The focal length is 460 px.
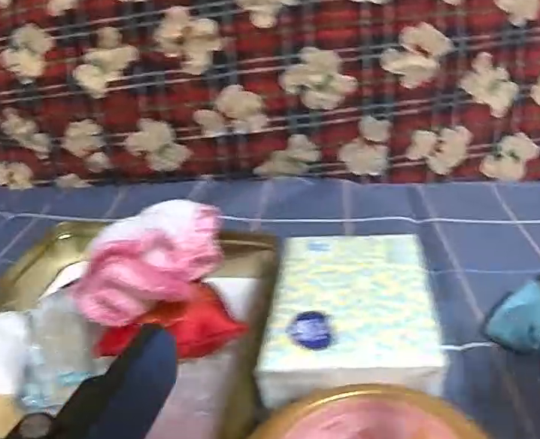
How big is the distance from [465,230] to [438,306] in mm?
128

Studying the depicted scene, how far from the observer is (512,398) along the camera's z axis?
9.05 inches

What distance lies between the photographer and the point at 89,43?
1.516 ft

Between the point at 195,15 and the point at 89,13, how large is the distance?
124 mm

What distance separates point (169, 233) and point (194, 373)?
79 mm

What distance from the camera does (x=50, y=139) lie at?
537mm

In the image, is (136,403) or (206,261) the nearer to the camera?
(136,403)

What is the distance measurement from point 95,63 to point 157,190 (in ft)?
0.540

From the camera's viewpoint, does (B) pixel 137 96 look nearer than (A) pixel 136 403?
No

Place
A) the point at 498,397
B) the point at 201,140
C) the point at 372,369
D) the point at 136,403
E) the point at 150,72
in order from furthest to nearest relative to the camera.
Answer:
the point at 201,140 → the point at 150,72 → the point at 498,397 → the point at 372,369 → the point at 136,403

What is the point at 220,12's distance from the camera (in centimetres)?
43.9

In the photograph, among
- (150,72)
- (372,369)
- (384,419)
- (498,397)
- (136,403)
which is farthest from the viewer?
(150,72)

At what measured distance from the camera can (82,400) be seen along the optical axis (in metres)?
0.083

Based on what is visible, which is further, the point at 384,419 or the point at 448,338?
the point at 448,338

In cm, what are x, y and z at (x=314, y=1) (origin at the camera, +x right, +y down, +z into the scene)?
(3.9, -22.1, 43.0)

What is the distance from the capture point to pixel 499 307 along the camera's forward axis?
0.291 meters

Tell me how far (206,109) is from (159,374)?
42.5cm

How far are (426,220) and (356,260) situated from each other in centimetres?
18.8

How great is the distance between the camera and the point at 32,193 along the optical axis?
0.561 m

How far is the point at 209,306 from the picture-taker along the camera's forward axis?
0.247 metres

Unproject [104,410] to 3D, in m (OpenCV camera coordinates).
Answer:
(-0.034, 0.037, 0.081)

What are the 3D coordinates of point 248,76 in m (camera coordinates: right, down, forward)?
(-0.026, -0.151, 0.476)

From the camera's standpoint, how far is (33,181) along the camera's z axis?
0.588 metres
